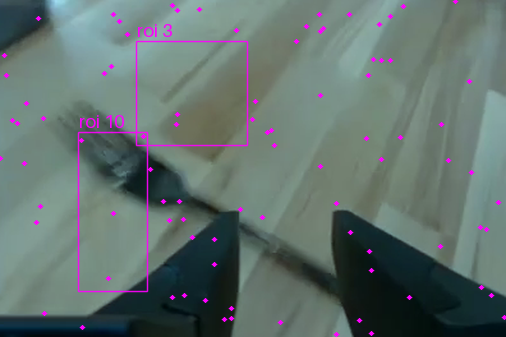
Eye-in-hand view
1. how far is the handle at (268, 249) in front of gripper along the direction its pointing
~2.9in
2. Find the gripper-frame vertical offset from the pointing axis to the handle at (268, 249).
2.1in down
